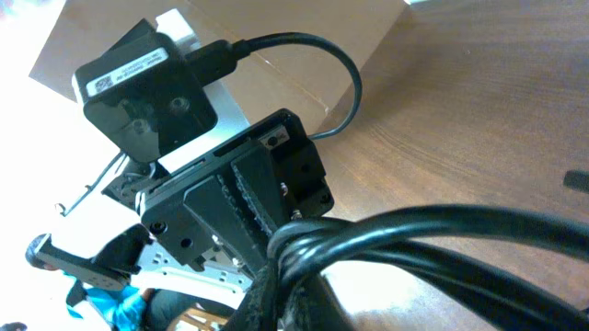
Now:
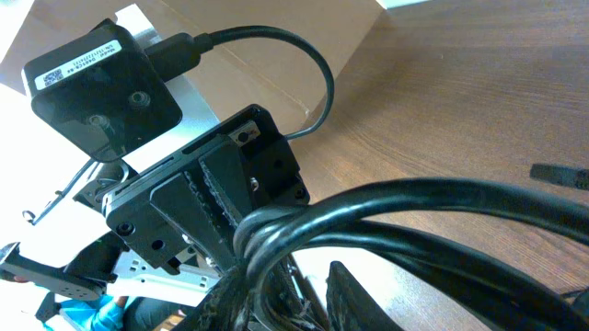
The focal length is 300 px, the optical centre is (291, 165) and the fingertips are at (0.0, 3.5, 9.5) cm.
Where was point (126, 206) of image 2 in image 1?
[160, 206]
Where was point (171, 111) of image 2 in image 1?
[207, 116]
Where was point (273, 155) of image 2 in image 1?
[301, 160]
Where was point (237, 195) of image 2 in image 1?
[269, 201]
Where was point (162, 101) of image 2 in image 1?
[199, 106]
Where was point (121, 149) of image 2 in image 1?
[159, 151]
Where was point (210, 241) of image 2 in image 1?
[241, 244]
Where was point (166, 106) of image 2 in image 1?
[203, 111]
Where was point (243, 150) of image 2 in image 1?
[273, 154]
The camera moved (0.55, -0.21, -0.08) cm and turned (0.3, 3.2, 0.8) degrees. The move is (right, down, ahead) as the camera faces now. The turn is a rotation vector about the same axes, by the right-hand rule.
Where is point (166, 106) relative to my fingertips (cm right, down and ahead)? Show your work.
Same point in image 1: (203, 111)
Lens distortion: too large to triangulate
Estimated depth ~ 13.0 cm
Right of the camera = (x - centre x) * depth / focal length = (166 - 291) * 13.0 / 300 = -5.4 cm
Down from the camera = (y - centre y) * depth / focal length = (106 - 165) * 13.0 / 300 = -2.6 cm
Offset = (right, down, depth) - fingertips = (-5.4, -2.6, 13.0) - (0.0, 3.5, 9.5) = (-5.4, -6.1, 3.5) cm
Would closing now pinch that exact spot? no
